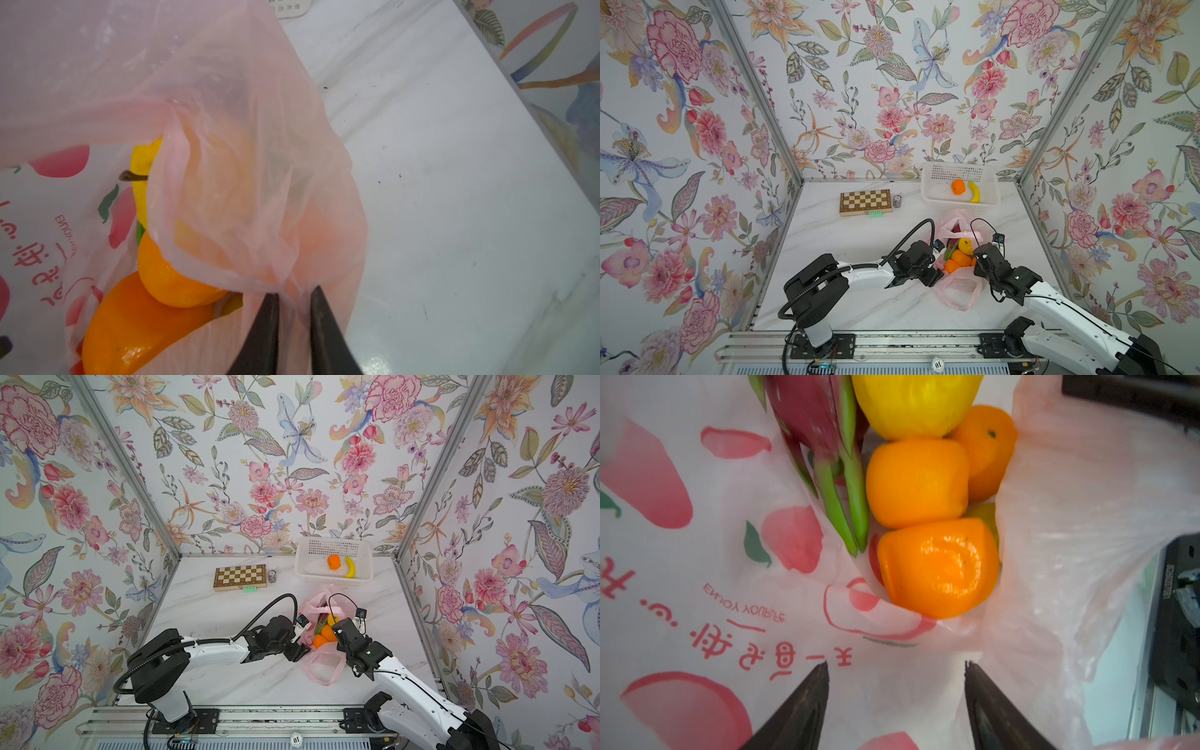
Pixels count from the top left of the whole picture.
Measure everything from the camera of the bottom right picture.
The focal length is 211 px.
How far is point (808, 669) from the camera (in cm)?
13.4
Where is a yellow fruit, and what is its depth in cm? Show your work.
Position in the image: (911, 404)
Edges: (861, 408), (969, 408)
Apparent span = 969 - 861 = 108 px
Real span: about 5.7 cm
Distance from the camera = focal length * real span / apparent span = 211 * 5.7 / 108 = 11.1 cm
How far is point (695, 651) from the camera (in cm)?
12.6
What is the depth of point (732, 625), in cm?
13.4
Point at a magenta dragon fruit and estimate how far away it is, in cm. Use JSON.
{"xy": [808, 417], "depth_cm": 13.1}
